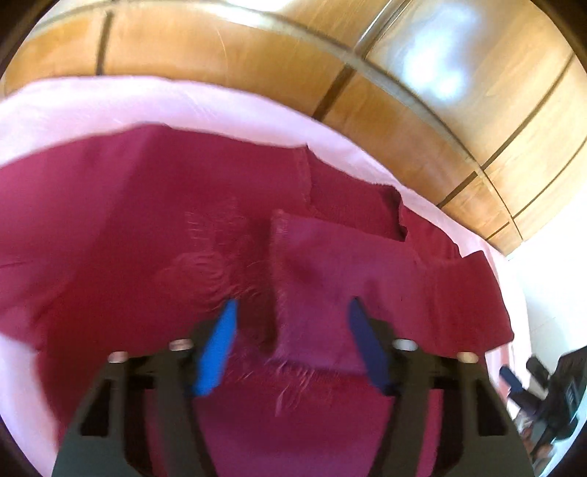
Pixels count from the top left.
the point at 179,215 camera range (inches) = 5.3
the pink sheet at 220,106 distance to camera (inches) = 9.8
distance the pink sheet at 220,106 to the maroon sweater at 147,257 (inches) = 9.2
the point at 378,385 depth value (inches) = 2.7
